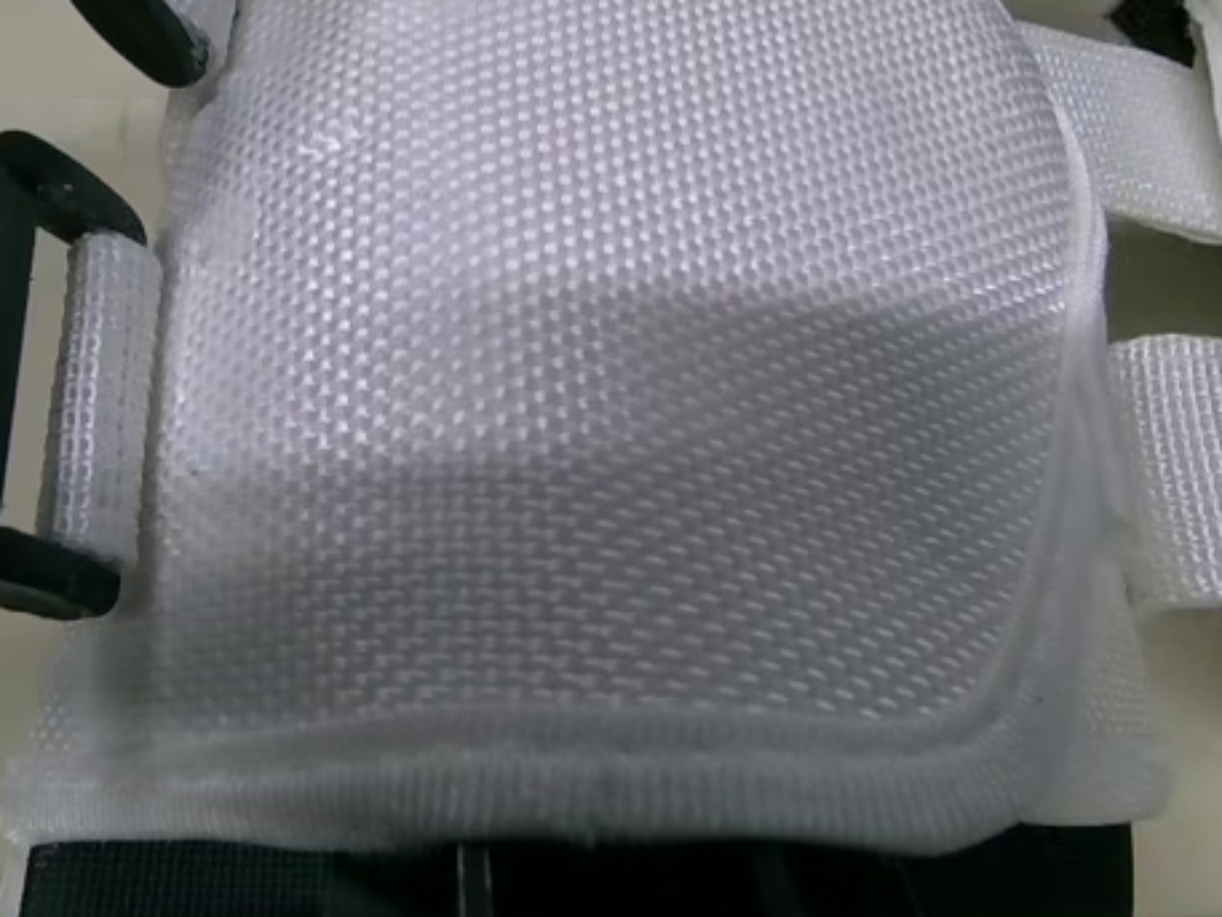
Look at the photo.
[request] How far back from the lens is the white fabric strap at column 100, row 405 (metres)? Leave out the unit.
[reply] 0.072
[request] I'm curious how long the white fabric strap at column 100, row 405 is. [metres] Leave out the unit.
[reply] 0.023
